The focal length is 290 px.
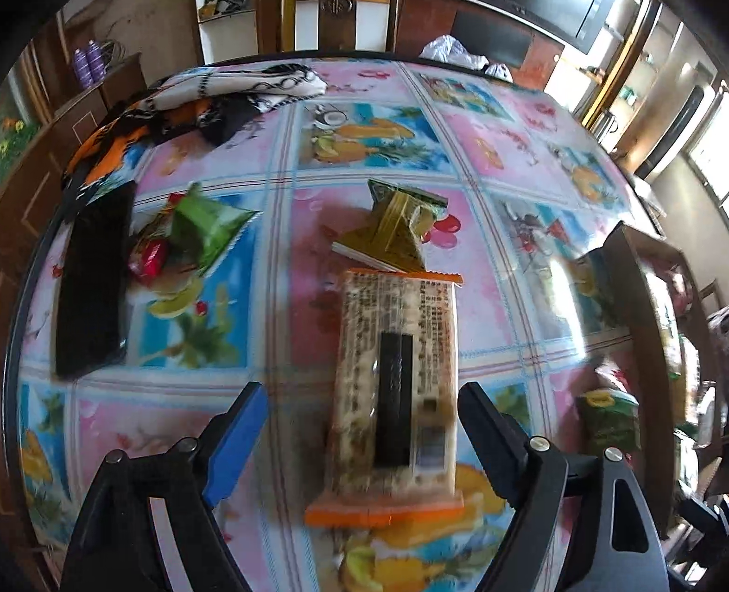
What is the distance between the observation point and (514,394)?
13.9cm

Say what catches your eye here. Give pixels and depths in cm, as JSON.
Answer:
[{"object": "green pouch", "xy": [393, 228], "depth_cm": 14.7}, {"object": "cracker pack", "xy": [397, 381], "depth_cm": 11.8}]

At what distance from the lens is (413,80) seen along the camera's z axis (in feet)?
1.015

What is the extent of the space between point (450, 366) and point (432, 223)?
0.089 m

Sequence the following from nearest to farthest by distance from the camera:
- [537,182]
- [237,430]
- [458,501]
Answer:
[237,430] < [458,501] < [537,182]

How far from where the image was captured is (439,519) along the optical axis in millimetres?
106

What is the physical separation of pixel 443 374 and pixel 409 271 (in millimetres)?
55

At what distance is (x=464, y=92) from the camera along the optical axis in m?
0.318

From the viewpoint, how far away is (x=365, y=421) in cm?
10.9

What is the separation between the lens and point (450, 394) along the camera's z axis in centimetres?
11.8

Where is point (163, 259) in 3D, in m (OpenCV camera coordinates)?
(-0.126, -0.024, 0.146)

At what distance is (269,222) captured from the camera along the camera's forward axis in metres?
0.172

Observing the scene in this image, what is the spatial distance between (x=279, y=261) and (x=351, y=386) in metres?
0.086

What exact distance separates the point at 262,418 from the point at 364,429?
42 millimetres

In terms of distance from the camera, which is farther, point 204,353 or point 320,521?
point 204,353

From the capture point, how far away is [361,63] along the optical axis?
1.079 feet

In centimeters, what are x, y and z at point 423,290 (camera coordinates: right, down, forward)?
(2.9, -0.3, 13.8)

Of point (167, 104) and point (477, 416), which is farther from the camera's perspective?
point (167, 104)
